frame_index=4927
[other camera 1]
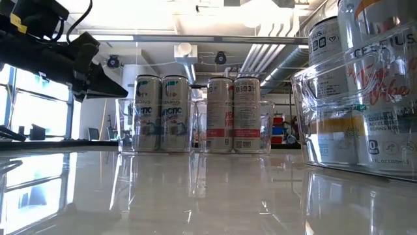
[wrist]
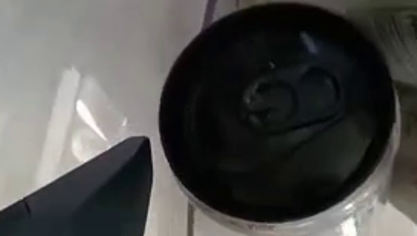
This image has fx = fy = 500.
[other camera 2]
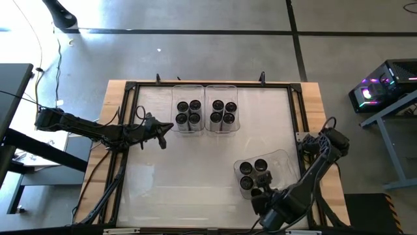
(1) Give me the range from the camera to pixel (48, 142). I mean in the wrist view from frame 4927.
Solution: ~24.0 cm
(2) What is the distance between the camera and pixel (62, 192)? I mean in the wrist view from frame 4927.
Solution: ~8.1 cm
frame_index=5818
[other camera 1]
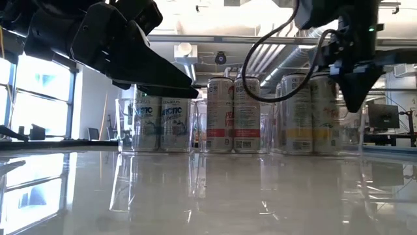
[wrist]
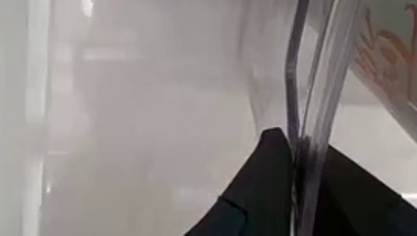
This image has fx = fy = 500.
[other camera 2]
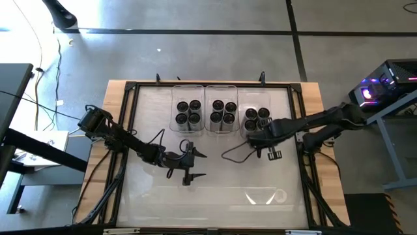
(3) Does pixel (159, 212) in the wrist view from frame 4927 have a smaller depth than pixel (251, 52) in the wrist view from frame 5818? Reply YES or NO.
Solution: NO
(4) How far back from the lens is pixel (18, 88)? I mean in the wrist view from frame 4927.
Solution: ~23.0 cm
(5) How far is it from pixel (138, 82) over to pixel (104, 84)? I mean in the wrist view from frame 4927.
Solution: ~1.6 cm
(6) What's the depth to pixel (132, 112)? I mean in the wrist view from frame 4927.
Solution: ~24.5 cm
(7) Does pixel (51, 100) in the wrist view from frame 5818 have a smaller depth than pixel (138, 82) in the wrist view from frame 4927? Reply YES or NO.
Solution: YES
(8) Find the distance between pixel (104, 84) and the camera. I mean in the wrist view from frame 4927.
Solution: ~23.8 cm
